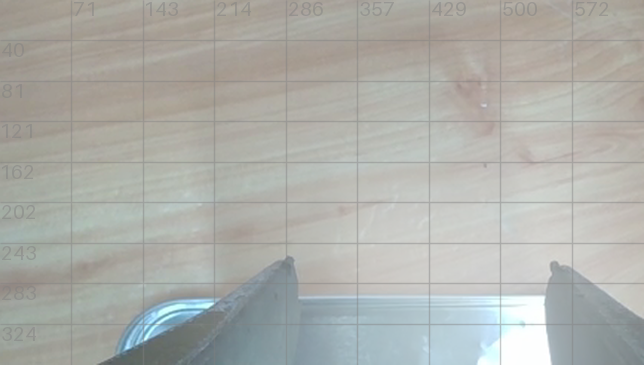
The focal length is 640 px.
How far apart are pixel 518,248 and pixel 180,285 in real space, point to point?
12.7 cm
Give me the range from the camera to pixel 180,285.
23.9 cm
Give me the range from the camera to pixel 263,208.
24.3 cm
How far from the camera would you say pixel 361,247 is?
24.2 cm
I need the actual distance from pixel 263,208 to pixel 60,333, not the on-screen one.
8.1 cm
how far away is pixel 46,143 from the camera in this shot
24.4 cm
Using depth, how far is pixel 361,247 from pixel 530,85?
9.5 cm
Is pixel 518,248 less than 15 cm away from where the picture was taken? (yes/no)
No
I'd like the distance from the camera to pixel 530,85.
25.1 cm
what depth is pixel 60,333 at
23.7 cm
